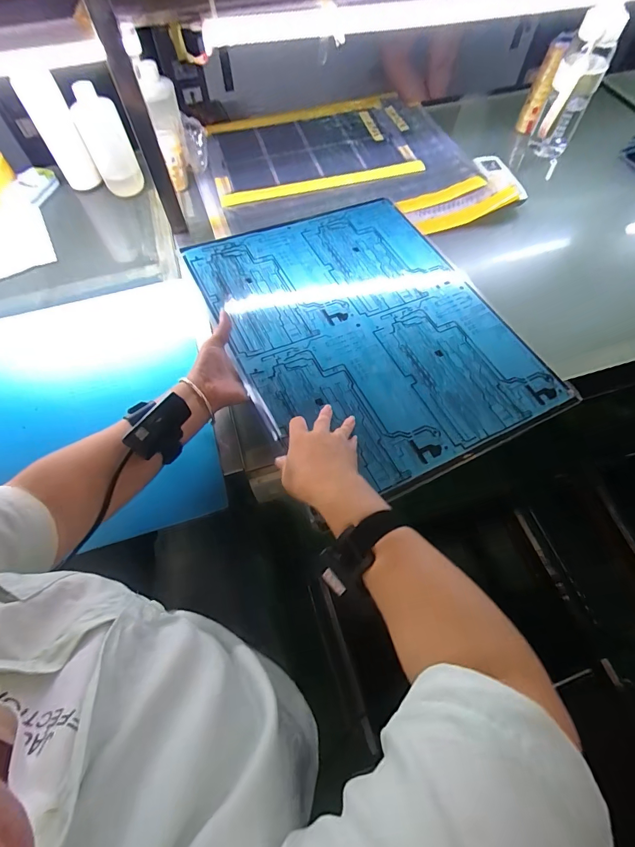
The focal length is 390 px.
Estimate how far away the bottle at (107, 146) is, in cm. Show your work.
Edge pixels: (77, 81), (135, 195)
Physical span ≈ 23.3 cm
Span in pixels = √((135 - 77)² + (195 - 81)²) = 128 px
Distance = focal length × physical span / span in pixels = 390 × 23.3 / 128 = 71.0 cm
